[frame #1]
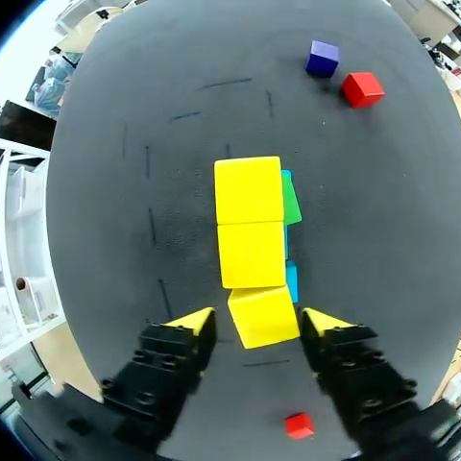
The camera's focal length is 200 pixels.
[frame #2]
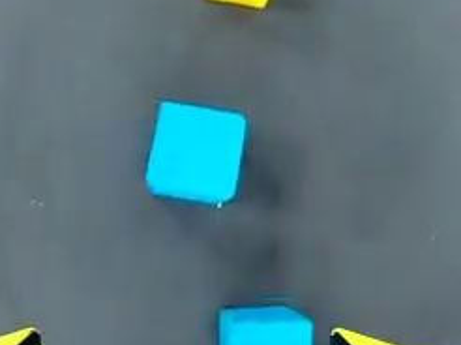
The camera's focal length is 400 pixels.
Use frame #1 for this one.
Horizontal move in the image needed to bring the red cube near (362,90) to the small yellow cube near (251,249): left.
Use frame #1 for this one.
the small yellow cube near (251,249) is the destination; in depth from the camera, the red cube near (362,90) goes closer
